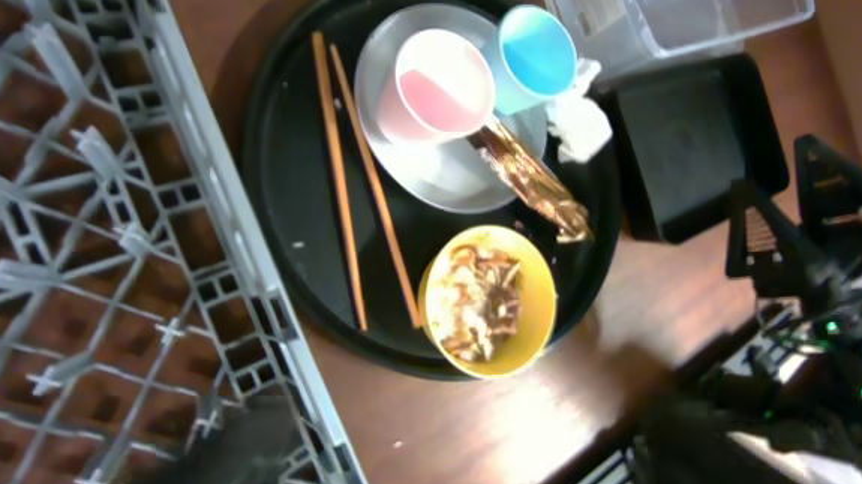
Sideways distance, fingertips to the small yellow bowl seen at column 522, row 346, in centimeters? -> right by 4.6
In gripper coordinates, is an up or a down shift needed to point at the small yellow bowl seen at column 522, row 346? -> down
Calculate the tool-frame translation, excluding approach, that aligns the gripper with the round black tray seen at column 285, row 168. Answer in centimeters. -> left by 14.0; down by 4.6
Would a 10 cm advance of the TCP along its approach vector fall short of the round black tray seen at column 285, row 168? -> yep
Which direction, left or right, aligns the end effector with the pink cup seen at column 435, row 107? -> left
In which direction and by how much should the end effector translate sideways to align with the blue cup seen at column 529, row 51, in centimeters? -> right by 5.1
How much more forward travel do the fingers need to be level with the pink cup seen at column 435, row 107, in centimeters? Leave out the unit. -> 31.2
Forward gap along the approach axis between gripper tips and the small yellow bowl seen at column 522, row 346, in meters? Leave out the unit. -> 0.263
